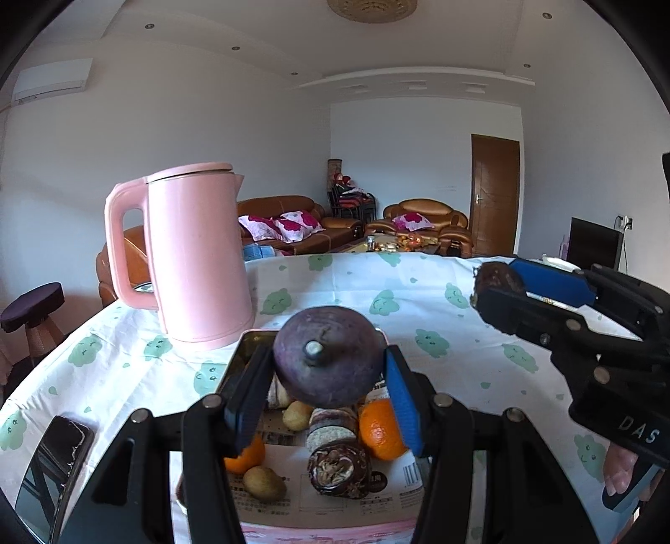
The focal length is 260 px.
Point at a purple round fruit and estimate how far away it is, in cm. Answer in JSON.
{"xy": [329, 352], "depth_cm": 9.7}
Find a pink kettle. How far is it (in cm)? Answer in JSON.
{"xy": [201, 299], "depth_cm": 28.5}
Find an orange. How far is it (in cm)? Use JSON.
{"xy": [377, 425], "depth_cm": 15.3}
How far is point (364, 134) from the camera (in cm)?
404.5
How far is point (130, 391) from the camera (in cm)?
20.6
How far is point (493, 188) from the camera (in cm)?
337.8
